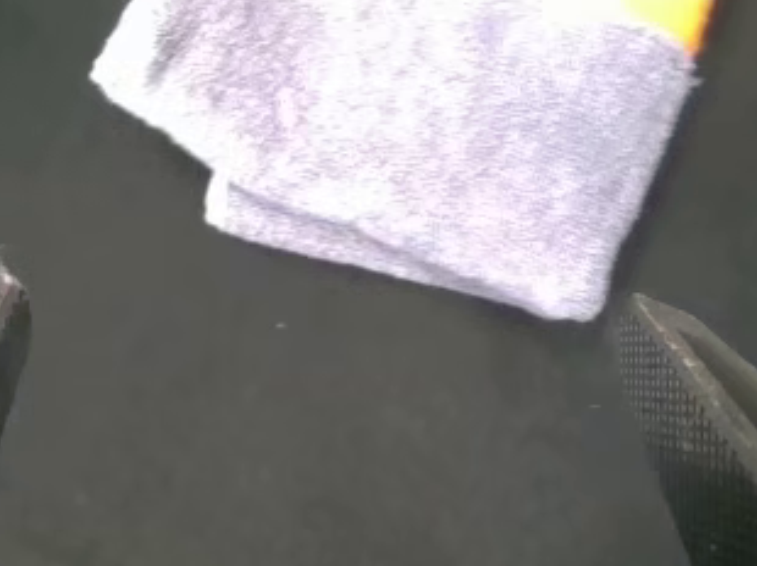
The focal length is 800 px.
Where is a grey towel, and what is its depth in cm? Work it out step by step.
Position in the image: (423, 108)
Edge pixels: (120, 23), (654, 172)
Apparent size = √((654 - 120)² + (172 - 23)²) = 554 px
Physical size ≈ 17.0 cm
Depth = focal length · physical size / apparent size = 800 · 17.0 / 554 = 24.5 cm
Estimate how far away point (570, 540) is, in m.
0.289
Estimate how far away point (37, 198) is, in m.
0.308
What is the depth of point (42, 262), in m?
0.309
